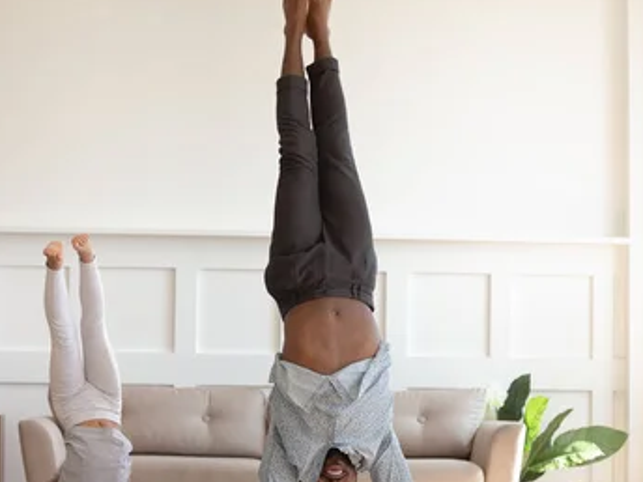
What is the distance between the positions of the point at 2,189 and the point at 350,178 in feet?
10.6

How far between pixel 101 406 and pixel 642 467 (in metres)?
3.37

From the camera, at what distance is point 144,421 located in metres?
6.78

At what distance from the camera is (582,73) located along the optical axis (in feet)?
25.1

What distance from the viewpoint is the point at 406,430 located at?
22.4 feet

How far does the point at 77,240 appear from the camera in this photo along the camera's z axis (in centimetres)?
479

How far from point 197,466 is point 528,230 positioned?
2268 millimetres

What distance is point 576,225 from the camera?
24.9 feet

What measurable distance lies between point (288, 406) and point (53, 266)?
0.93m

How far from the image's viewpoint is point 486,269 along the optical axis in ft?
24.5

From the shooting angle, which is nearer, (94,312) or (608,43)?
(94,312)

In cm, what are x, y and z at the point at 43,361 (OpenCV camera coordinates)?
(-135, 59, 728)

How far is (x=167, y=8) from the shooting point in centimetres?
752

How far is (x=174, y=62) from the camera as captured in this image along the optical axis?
7.51 metres

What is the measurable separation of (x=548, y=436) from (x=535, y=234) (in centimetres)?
110

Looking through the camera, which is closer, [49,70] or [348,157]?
[348,157]

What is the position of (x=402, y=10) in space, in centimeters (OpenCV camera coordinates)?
(41, -117, 760)

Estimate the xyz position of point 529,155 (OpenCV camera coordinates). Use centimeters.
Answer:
(106, -43, 761)

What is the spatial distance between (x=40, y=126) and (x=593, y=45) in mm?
2818

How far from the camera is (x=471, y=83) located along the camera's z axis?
25.0 feet
